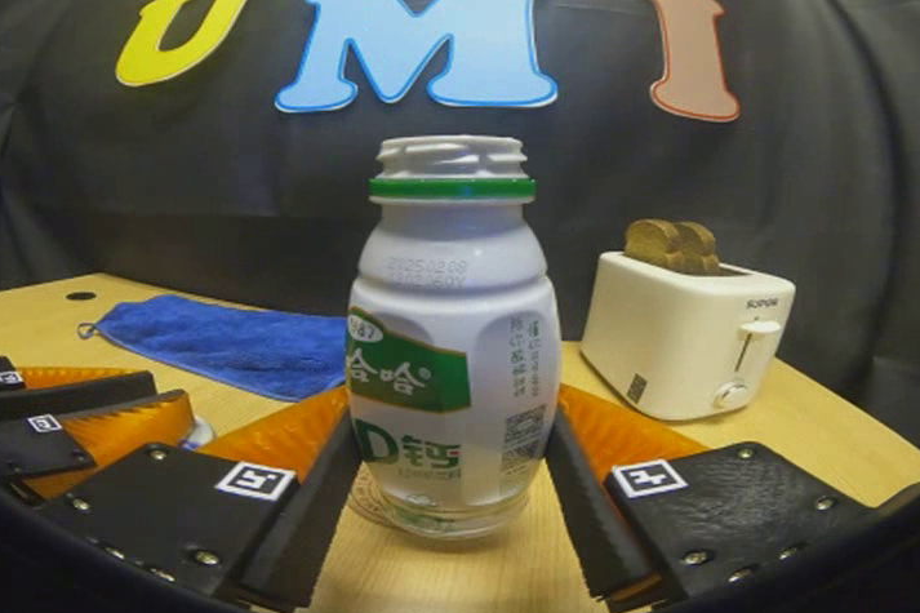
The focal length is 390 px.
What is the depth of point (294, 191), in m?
0.489
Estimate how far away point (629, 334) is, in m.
0.320
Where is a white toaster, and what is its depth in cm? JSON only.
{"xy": [679, 341], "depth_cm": 25.2}
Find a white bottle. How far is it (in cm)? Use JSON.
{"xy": [450, 341], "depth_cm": 8.7}
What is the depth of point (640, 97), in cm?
39.0
